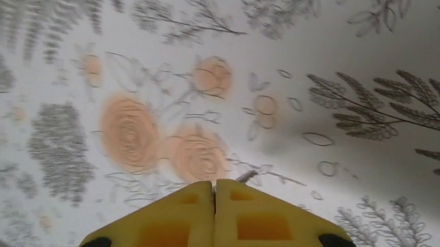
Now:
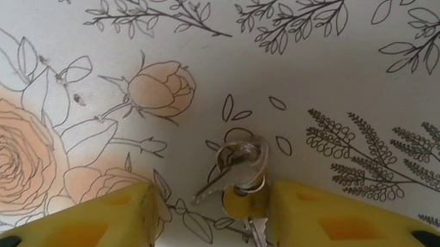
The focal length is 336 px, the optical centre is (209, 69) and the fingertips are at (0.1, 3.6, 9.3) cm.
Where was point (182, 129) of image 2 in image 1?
[227, 102]
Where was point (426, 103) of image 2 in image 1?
[395, 54]
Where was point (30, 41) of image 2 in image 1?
[138, 60]
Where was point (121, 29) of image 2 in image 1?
[183, 42]
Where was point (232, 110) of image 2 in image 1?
[255, 83]
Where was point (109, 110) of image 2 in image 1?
[183, 95]
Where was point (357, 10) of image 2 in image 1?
out of view
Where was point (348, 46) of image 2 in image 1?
[324, 23]
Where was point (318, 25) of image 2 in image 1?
[300, 13]
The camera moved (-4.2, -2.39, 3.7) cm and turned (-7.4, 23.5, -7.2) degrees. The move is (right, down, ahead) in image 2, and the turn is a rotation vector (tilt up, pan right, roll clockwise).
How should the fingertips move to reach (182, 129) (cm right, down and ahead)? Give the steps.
Match in image 1: (227, 102)
Lens distortion: small
With the camera's turn undone = (227, 102) rotated by (7.4, -23.5, 7.2) degrees = (82, 52)
Disparity in x = 82 − 182 = -100 px
Pixels from centre = 82 − 209 = -127 px
Depth = (focal length × move right − pixels from centre × move ahead) / disparity = (336 × (-4.2) − (-127) × 3.7) / (-100) = (-1411.2 − (-469.9)) / (-100) = -941.3 / (-100) = 9.4 cm
Right of the camera = (x − centre x) × depth / focal length = (182 − 209) × 9.4 / 336 = -0.8 cm
Down from the camera = (y − centre y) × depth / focal length = (129 − 69) × 9.4 / 336 = 1.7 cm
From the fingertips = (right, down, depth) − fingertips = (-0.8, 1.7, 9.4) − (0.1, 3.6, 9.3) = (-0.9, -1.9, 0.1) cm
Would closing now pinch that exact spot? maybe
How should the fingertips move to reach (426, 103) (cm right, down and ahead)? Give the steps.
Match in image 1: (395, 54)
Lens distortion: small
With the camera's turn undone = (395, 54) rotated by (7.4, -23.5, 7.2) degrees = (245, 27)
Disparity in x = 245 − 426 = -181 px
Pixels from centre = 245 − 209 = 36 px
Depth = (focal length × move right − pixels from centre × move ahead) / disparity = (336 × (-4.2) − 36 × 3.7) / (-181) = (-1411.2 − 133.2) / (-181) = -1544.4 / (-181) = 8.5 cm
Right of the camera = (x − centre x) × depth / focal length = (426 − 209) × 8.5 / 336 = 5.5 cm
Down from the camera = (y − centre y) × depth / focal length = (103 − 69) × 8.5 / 336 = 0.9 cm
From the fingertips = (right, down, depth) − fingertips = (5.5, 0.9, 8.5) − (0.1, 3.6, 9.3) = (5.4, -2.7, -0.8) cm
Would closing now pinch that exact spot? no
